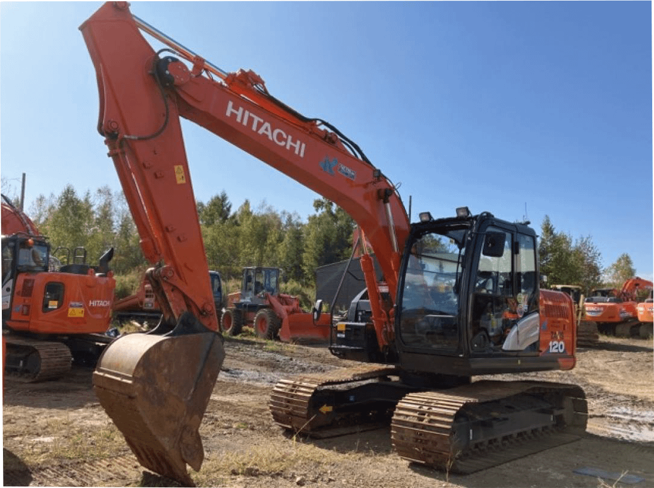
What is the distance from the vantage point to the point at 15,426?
268 inches

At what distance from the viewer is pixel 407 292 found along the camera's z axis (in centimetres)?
664

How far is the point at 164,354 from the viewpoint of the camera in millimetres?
4398

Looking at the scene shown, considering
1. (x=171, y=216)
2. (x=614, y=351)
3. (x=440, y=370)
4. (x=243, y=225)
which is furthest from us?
(x=243, y=225)

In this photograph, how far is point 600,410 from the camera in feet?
31.0

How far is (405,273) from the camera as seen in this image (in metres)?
6.72

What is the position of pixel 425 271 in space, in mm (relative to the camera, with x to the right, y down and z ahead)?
(1056, 291, 6602)

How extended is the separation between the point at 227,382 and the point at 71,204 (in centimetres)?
2559

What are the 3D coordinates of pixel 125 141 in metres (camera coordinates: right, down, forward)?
(-1.69, -0.86, 5.13)

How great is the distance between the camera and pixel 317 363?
14.0m

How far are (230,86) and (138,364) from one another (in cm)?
312

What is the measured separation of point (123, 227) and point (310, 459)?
1541 inches

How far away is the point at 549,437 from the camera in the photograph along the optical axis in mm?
7355

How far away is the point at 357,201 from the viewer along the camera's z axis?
679 centimetres

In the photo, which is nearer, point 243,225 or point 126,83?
point 126,83

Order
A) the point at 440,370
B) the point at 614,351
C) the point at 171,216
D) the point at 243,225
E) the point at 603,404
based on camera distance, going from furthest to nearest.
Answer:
the point at 243,225 > the point at 614,351 > the point at 603,404 > the point at 440,370 > the point at 171,216

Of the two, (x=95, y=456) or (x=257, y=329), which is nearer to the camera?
(x=95, y=456)

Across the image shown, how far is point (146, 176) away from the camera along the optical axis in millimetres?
5148

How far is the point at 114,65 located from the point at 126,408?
2833 millimetres

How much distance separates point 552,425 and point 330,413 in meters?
2.80

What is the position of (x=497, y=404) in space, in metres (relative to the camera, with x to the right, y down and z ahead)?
(1.86, 1.74, 6.66)

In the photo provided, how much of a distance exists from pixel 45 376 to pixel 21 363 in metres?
0.68
